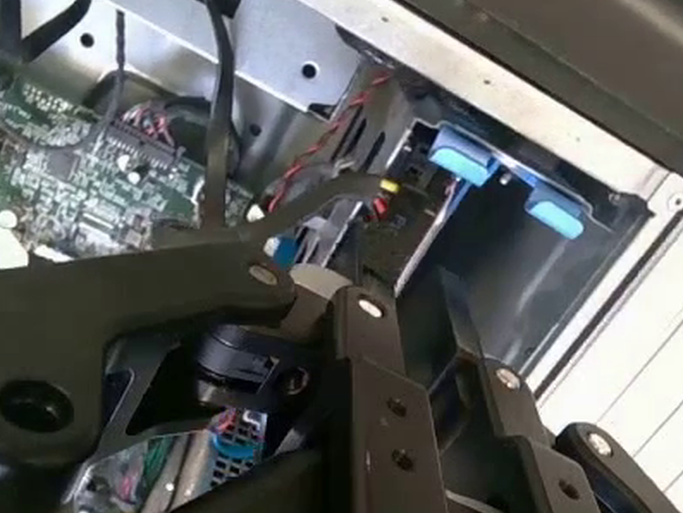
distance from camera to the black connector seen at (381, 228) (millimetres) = 186
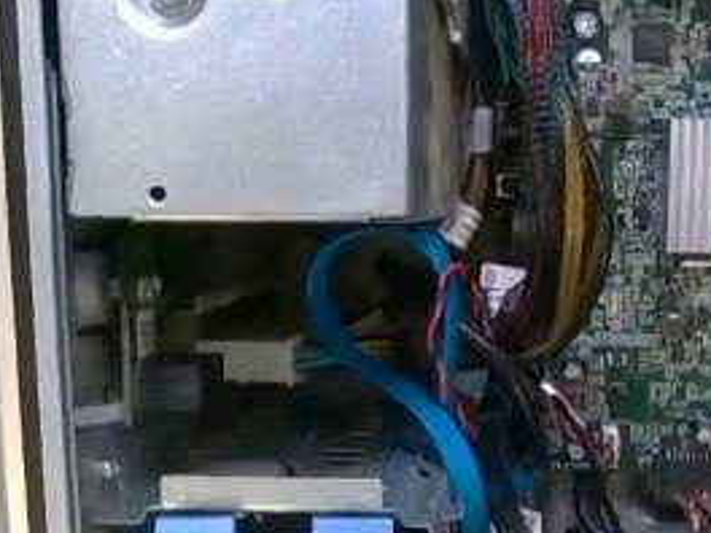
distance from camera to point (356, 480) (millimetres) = 208
